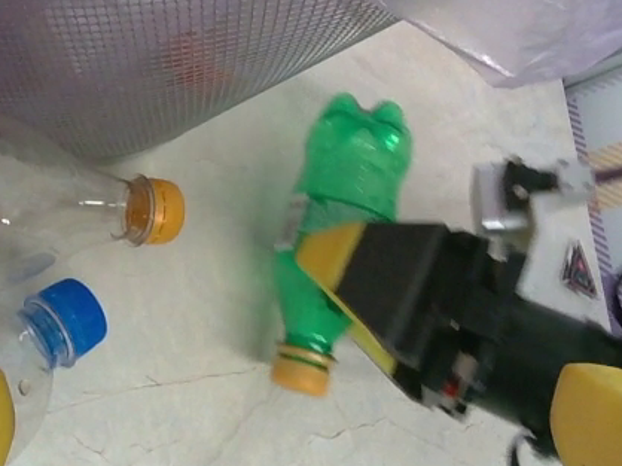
If two balls were rolled at equal speed straight from the camera, one to the green bottle at (356,146) and one to the blue-capped bottle at (39,338), which object would be hit first, the green bottle at (356,146) or the blue-capped bottle at (39,338)? the blue-capped bottle
Suppose the frame were flipped horizontally; would the green bottle at (356,146) then be leftward of the blue-capped bottle at (39,338)? yes
If the photo is rotated 90 degrees clockwise, which ends up farther right: the blue-capped bottle at (39,338) or the green bottle at (356,146)? the green bottle
If this scene were split into depth-ordered layers for compositing, would the layer for the blue-capped bottle at (39,338) sit below the layer for the green bottle at (356,146)? no
In a frame centered on the green bottle at (356,146) with image x pointing right, is the x coordinate of the blue-capped bottle at (39,338) positive or negative? negative
